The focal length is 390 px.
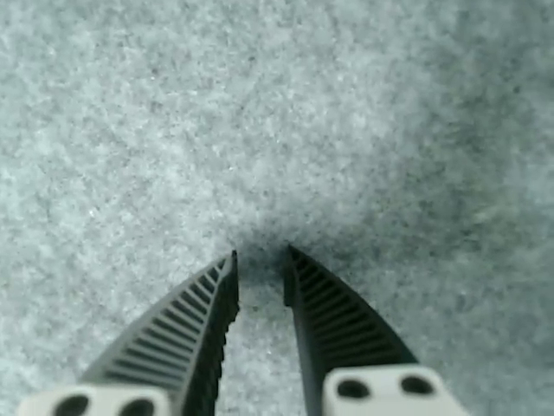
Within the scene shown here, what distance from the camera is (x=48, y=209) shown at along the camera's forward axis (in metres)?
0.120

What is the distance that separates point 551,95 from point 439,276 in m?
0.058

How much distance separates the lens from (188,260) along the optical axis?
0.122m

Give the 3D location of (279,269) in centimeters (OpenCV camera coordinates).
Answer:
(0.1, 1.9, 12.2)

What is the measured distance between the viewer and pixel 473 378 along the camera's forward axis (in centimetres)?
12.7

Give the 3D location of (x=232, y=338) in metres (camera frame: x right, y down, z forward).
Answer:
(-0.014, 0.043, 0.128)

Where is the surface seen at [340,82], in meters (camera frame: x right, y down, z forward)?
(0.018, -0.034, 0.108)

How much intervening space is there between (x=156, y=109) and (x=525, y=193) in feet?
0.355

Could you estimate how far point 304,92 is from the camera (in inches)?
4.28

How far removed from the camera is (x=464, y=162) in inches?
4.36

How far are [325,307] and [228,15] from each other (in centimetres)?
8.1

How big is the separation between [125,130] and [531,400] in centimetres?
15.5

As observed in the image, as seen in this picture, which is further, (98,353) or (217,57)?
(98,353)

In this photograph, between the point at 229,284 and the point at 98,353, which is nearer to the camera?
the point at 229,284

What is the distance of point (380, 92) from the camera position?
0.108 m

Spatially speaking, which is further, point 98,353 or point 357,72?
point 98,353

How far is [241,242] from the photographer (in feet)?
0.394

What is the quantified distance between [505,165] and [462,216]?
0.018 metres

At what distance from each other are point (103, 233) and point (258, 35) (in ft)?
0.245

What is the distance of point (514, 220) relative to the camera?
0.114 meters

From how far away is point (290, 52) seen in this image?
0.349ft
